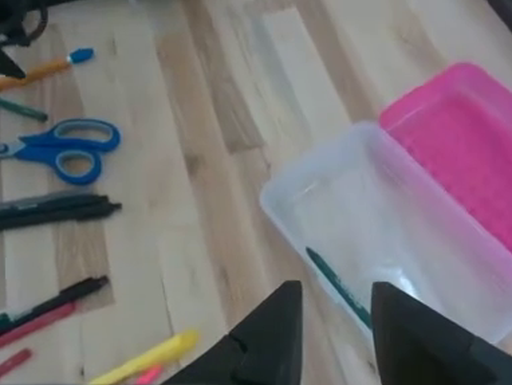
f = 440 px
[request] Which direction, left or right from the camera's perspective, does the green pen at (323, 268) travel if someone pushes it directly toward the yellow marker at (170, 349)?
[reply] left
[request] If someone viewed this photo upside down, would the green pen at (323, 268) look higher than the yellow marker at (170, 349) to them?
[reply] no
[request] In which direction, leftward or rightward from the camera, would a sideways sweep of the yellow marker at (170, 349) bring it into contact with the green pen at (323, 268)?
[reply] rightward
